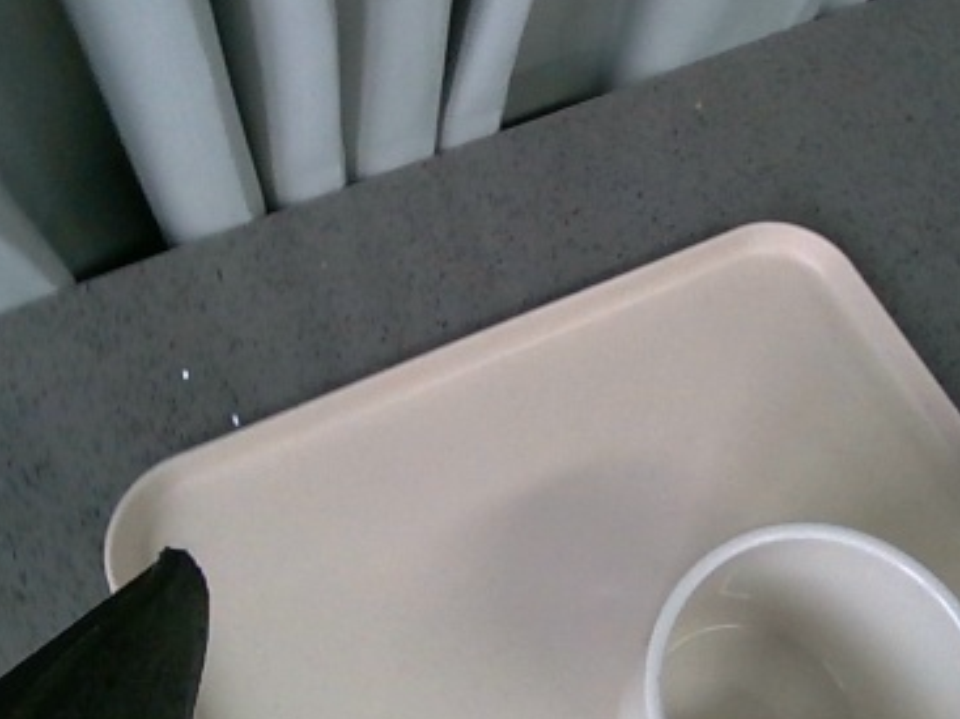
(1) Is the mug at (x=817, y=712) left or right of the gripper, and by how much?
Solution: Estimate: 8.8 centimeters to the right.
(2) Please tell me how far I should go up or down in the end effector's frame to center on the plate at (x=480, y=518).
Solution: You'd move 16.4 centimeters down.
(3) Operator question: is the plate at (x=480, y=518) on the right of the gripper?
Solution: No
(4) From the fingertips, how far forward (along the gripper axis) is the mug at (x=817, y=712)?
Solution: Roughly 16.6 centimeters.
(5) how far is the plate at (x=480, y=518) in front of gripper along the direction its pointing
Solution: Still 22.2 centimeters.
